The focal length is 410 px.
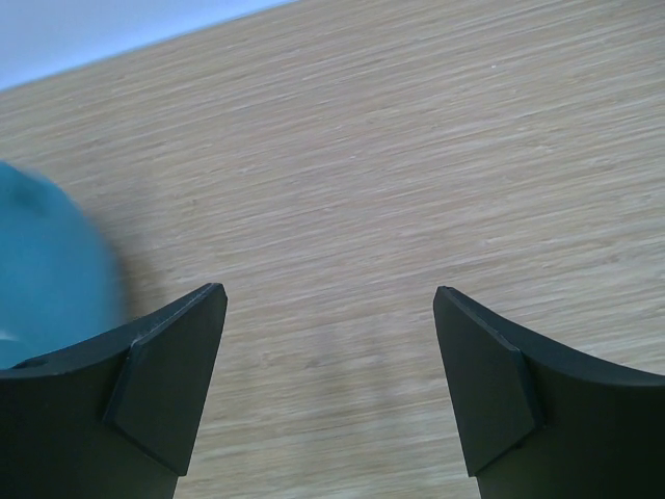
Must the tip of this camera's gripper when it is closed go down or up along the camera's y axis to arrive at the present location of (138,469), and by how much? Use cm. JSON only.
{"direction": "down", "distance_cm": 3.0}

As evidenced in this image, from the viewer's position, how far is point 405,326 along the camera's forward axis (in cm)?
27.5

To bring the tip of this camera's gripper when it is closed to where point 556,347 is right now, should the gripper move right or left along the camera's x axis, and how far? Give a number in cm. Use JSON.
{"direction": "right", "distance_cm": 5.4}

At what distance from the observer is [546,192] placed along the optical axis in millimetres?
301

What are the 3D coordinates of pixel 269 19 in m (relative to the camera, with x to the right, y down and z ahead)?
(-0.079, -0.283, 0.498)

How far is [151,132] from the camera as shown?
0.439 meters

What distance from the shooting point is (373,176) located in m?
0.344

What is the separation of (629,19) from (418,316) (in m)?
0.345

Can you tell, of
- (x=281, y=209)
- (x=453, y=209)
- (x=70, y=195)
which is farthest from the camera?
(x=70, y=195)

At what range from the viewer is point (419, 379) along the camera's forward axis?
0.257m

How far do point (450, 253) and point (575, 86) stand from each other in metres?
0.193

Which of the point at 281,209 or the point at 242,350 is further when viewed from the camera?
the point at 281,209

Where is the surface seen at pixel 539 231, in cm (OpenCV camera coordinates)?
(14.6, -1.3, 28.7)

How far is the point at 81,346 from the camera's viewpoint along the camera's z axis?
3.57 inches

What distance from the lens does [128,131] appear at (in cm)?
44.9

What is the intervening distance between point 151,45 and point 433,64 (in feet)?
1.225

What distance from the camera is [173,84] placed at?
0.474m

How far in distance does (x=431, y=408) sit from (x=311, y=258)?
5.43 inches

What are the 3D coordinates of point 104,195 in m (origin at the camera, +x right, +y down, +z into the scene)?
(-0.231, -0.053, 0.406)

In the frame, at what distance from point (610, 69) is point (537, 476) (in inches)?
15.22

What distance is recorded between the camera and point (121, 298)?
33.7 centimetres

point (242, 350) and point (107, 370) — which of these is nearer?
point (107, 370)

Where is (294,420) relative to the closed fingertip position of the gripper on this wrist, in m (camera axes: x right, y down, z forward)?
(-0.023, 0.092, 0.112)

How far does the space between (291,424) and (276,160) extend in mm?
228

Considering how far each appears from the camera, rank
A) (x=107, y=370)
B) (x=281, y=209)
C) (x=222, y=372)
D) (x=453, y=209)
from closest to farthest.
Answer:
(x=107, y=370)
(x=222, y=372)
(x=453, y=209)
(x=281, y=209)

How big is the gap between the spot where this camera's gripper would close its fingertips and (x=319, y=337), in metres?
0.143

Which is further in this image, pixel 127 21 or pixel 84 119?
pixel 127 21
